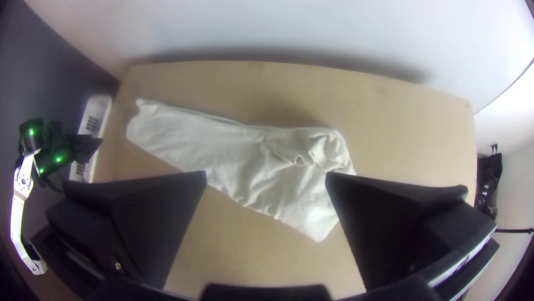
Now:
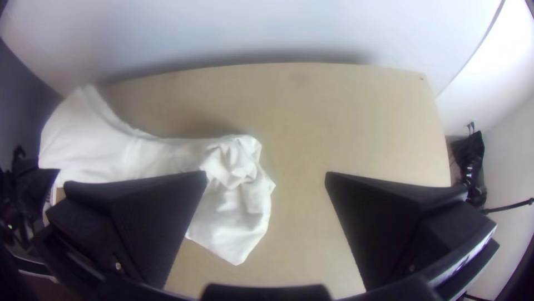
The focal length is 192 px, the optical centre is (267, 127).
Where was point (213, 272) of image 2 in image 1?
[293, 249]
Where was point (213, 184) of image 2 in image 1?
[317, 175]
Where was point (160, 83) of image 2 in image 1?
[245, 70]
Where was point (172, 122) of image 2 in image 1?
[263, 112]
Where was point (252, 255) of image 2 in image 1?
[333, 235]
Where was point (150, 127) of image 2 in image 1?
[237, 113]
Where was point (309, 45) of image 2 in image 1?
[382, 56]
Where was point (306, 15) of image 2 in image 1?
[387, 31]
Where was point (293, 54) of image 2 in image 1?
[367, 60]
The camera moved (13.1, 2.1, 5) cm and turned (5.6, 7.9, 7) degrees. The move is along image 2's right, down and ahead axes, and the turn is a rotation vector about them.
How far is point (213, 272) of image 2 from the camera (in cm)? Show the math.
Match in image 1: (293, 249)
Lens distortion: too large to triangulate
Estimated depth ≈ 24.3 cm
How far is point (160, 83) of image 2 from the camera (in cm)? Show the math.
Match in image 1: (245, 70)
Lens distortion: too large to triangulate
Estimated depth ≈ 41.2 cm
